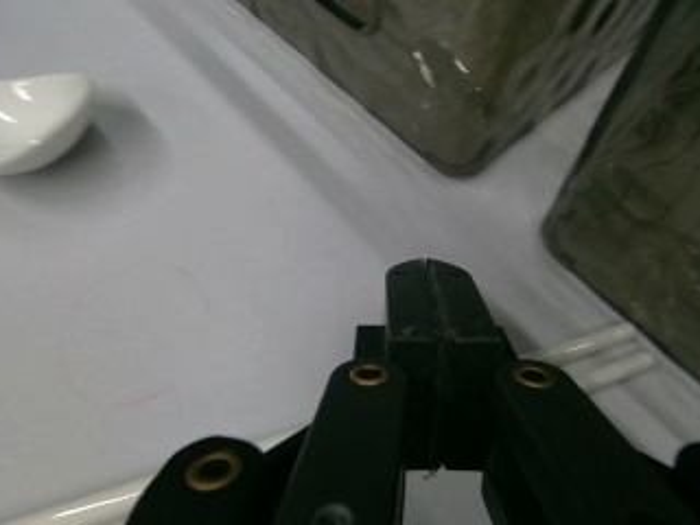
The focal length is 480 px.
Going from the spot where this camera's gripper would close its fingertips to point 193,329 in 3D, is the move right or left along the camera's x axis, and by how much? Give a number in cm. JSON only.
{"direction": "left", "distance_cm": 5.6}

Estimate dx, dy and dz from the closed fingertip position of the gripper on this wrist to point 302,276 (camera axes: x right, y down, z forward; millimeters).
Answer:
(-28, -3, 19)

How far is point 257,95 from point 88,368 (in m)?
0.098

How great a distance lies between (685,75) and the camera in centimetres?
7.0

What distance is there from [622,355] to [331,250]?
8.0 cm

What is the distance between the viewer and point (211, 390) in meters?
0.119

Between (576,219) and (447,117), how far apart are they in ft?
0.138

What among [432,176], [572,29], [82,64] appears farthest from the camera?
[82,64]

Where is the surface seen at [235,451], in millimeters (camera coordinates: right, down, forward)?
(-14, 23, 58)

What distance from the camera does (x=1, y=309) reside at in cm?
13.3

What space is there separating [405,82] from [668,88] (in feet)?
0.220

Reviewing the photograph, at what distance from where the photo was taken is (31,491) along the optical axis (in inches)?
4.41

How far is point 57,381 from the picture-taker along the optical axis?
0.123 metres

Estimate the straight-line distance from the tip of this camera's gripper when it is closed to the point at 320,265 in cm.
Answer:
3.1

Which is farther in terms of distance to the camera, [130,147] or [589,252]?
[130,147]

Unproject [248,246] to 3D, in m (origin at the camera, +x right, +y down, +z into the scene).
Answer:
(-0.028, -0.005, 0.136)

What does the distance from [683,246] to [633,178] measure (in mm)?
17

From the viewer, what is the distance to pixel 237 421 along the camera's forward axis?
115 millimetres

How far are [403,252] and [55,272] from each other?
0.097 m

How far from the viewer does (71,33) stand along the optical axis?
183mm

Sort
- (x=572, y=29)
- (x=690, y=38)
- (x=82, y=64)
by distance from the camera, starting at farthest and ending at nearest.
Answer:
1. (x=82, y=64)
2. (x=572, y=29)
3. (x=690, y=38)

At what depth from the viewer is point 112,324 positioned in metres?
0.129

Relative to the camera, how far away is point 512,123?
0.430ft

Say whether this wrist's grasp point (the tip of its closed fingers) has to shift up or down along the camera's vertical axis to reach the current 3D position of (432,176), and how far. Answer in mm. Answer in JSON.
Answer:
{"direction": "up", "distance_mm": 32}

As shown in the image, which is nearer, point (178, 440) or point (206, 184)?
point (178, 440)

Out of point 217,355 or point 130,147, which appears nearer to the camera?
point 217,355

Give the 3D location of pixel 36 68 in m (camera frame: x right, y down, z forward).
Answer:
(-0.112, -0.069, 0.176)
